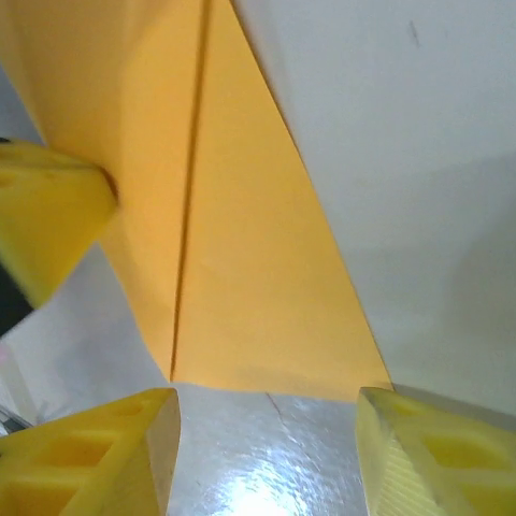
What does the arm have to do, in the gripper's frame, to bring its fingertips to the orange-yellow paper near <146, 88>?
3.0 cm left, 6.3 cm up, 4.1 cm forward
